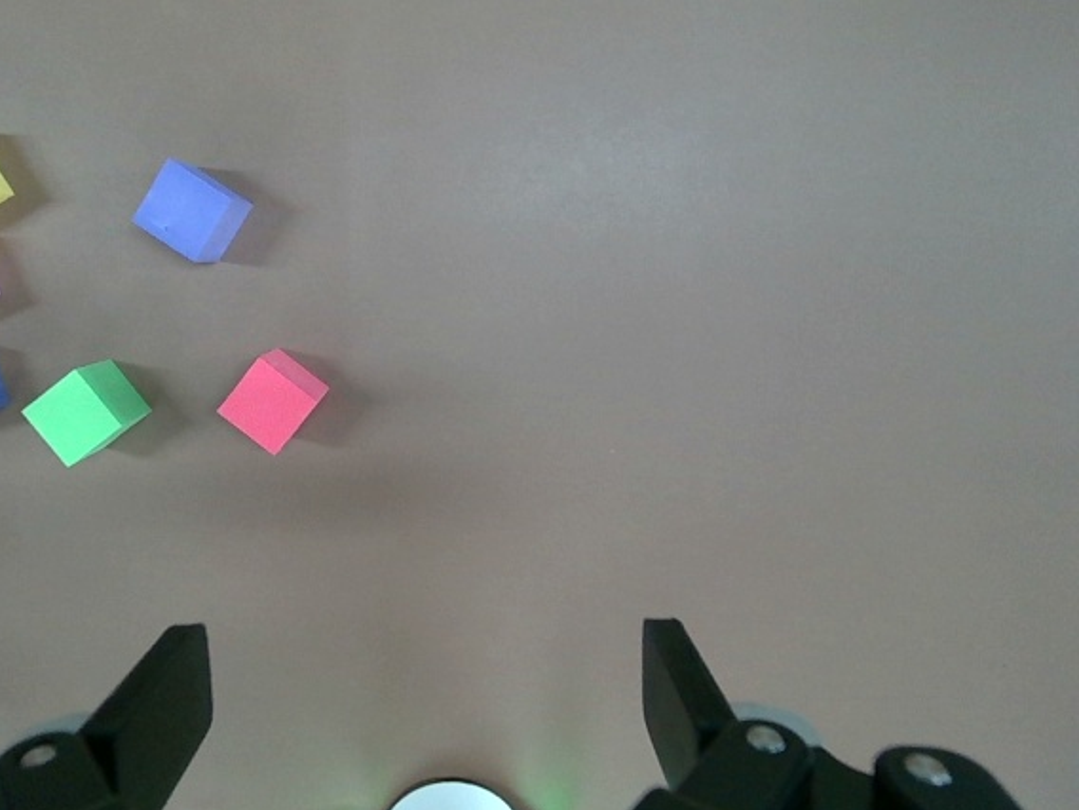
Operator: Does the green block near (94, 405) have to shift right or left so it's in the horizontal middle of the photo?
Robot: Right.
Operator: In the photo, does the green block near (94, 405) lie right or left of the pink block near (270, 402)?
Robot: Left.
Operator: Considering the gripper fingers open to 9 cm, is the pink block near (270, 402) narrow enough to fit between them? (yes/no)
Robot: Yes.
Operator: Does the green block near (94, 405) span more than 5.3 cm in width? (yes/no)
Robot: Yes.
